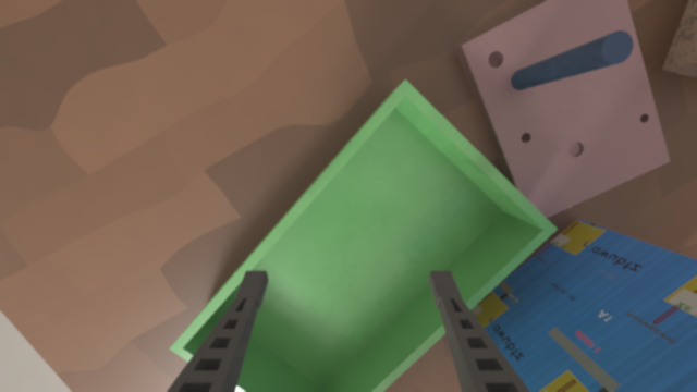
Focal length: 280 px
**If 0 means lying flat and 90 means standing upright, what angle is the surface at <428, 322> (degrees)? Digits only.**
90

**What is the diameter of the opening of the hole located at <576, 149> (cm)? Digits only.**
1

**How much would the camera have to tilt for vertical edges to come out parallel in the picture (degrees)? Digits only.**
78

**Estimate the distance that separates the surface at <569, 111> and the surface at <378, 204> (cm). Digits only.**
13

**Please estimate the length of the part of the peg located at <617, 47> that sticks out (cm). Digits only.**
6

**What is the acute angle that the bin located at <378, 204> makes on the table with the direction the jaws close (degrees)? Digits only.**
48

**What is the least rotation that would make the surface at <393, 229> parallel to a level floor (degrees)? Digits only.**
0

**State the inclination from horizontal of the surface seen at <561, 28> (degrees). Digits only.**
0

